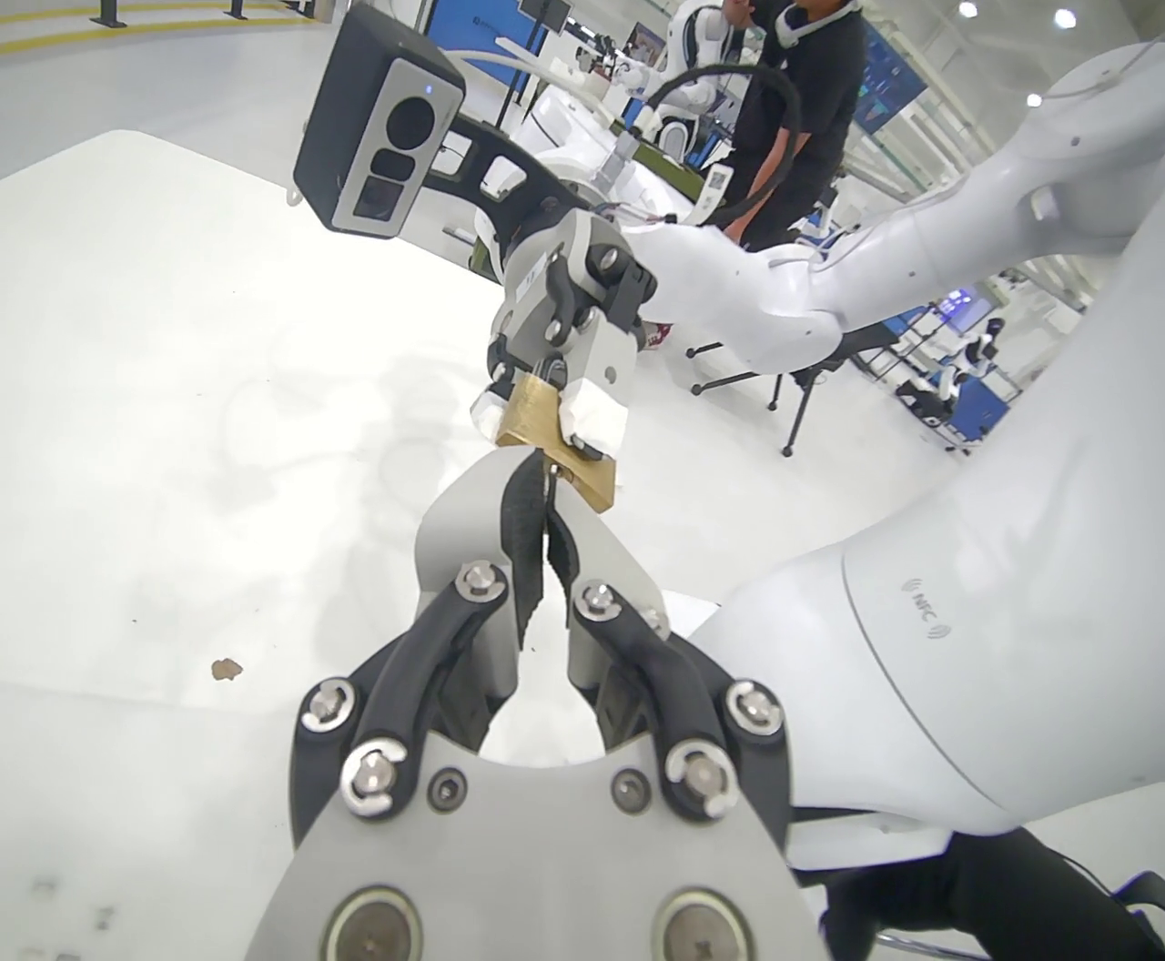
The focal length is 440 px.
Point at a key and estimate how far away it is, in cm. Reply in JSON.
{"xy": [551, 487], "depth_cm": 12.5}
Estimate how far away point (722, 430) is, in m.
2.27
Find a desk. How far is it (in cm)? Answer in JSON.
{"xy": [180, 362], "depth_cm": 31.6}
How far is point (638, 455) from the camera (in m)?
1.76
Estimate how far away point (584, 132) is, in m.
0.24
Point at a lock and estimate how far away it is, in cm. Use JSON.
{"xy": [546, 429], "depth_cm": 14.0}
